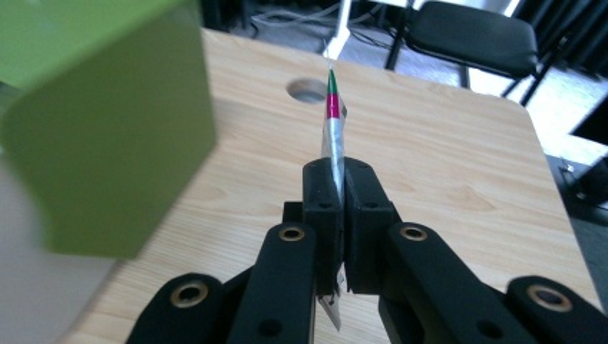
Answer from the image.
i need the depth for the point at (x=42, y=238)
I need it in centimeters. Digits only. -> 13
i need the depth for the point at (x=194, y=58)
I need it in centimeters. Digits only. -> 20
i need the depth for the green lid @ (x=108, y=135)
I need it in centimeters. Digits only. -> 15
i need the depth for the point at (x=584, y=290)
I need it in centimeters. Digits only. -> 22
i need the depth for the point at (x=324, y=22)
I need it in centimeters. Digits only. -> 192
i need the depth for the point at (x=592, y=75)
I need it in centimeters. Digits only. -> 190
